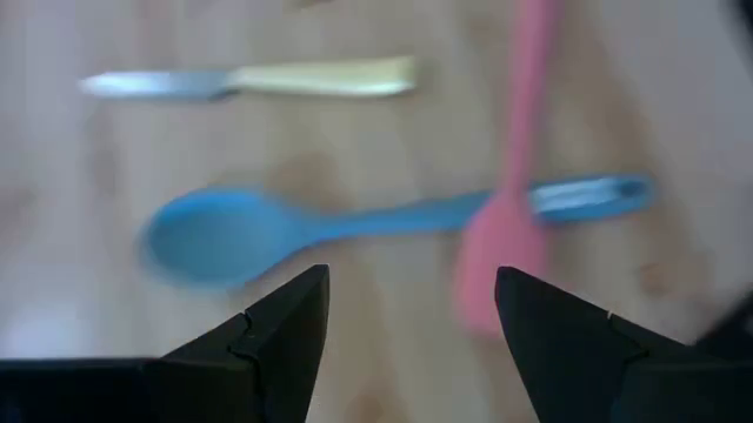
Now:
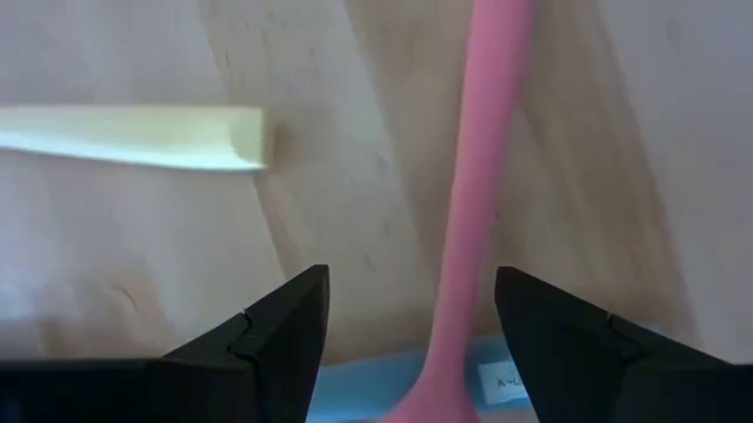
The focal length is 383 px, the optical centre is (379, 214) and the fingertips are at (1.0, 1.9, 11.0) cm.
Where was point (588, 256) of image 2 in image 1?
[594, 142]
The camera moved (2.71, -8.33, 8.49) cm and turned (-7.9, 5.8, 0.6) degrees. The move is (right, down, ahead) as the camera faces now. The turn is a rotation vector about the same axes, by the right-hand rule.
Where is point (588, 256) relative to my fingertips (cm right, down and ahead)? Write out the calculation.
In image 1: (594, 142)
Lens distortion: small
Corrected for the turn = (594, 142) rotated by (7.9, -5.8, -0.6) degrees = (551, 89)
Disparity in y = 89 - 256 = -167 px
Pixels from centre = 89 - 214 = -125 px
Depth = (focal length * move down - pixels from centre * move ahead) / disparity = (383 * (-8.33) - (-125) * 8.49) / (-167) = (-3190.39 - (-1061.25)) / (-167) = -2129.14 / (-167) = 12.7 cm
Right of the camera = (x - centre x) * depth / focal length = (588 - 379) * 12.7 / 383 = 6.9 cm
Down from the camera = (y - centre y) * depth / focal length = (256 - 214) * 12.7 / 383 = 1.4 cm
Offset = (right, down, depth) - fingertips = (6.9, 1.4, 12.7) - (1.0, 1.9, 11.0) = (5.9, -0.5, 1.7) cm
Is that point where the fingertips would close? no
